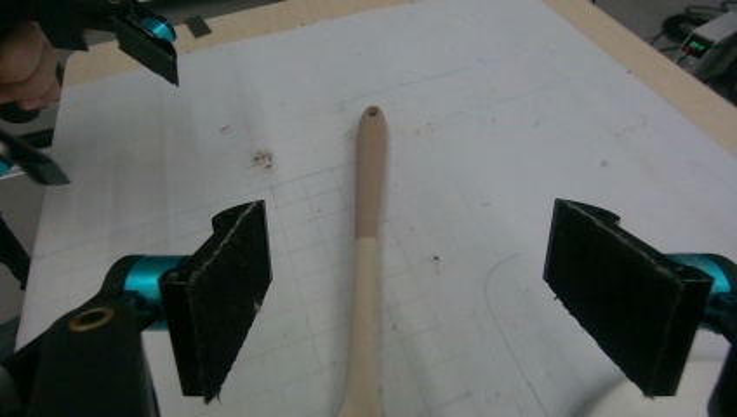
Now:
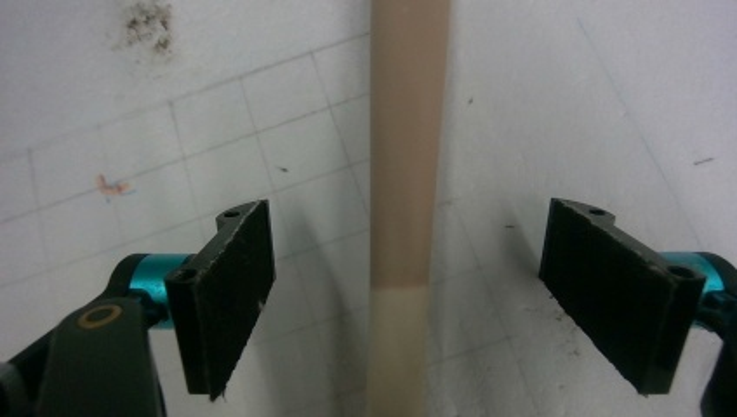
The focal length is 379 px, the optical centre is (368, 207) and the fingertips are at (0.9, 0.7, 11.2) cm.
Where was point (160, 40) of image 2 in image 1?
[267, 165]
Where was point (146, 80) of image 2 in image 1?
[261, 179]
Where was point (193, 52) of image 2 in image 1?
[282, 169]
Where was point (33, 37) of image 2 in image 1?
[212, 164]
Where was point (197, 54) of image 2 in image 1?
[283, 170]
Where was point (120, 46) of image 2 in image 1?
[250, 166]
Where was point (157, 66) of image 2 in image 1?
[266, 174]
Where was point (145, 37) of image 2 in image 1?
[261, 163]
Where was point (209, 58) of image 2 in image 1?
[288, 171]
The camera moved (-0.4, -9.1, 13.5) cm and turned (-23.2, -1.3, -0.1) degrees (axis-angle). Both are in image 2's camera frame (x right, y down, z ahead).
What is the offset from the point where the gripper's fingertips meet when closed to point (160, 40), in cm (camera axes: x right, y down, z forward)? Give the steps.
Match in image 1: (267, 165)
Lens distortion: small
Corrected for the turn = (267, 165) rotated by (23.2, 1.3, 0.1) degrees = (263, -7)
Shift in x = 263 − 160 = 103 px
Pixels from centre = 263 − 368 = -105 px
Depth = (focal length × move right − pixels from centre × move ahead) / shift = (379 × (-0.4) − (-105) × 13.5) / 103 = (-151.6 − (-1417.5)) / 103 = 1265.9 / 103 = 12.3 cm
Right of the camera = (x − centre x) × depth / focal length = (160 − 368) × 12.3 / 379 = -6.8 cm
Down from the camera = (y − centre y) × depth / focal length = (40 − 207) × 12.3 / 379 = -5.4 cm
Offset = (right, down, depth) − fingertips = (-6.8, -5.4, 12.3) − (0.9, 0.7, 11.2) = (-7.7, -6.1, 1.1) cm
Between the fingers? no
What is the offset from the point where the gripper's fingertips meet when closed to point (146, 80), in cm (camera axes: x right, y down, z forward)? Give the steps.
Match in image 1: (261, 179)
Lens distortion: small
Corrected for the turn = (261, 179) rotated by (23.2, 1.3, 0.1) degrees = (258, 11)
Shift in x = 258 − 146 = 112 px
Pixels from centre = 258 − 368 = -110 px
Depth = (focal length × move right − pixels from centre × move ahead) / shift = (379 × (-0.4) − (-110) × 13.5) / 112 = (-151.6 − (-1485)) / 112 = 1333.4 / 112 = 11.9 cm
Right of the camera = (x − centre x) × depth / focal length = (146 − 368) × 11.9 / 379 = -7.0 cm
Down from the camera = (y − centre y) × depth / focal length = (80 − 207) × 11.9 / 379 = -4.0 cm
Offset = (right, down, depth) − fingertips = (-7.0, -4.0, 11.9) − (0.9, 0.7, 11.2) = (-7.9, -4.7, 0.7) cm
Between the fingers? no
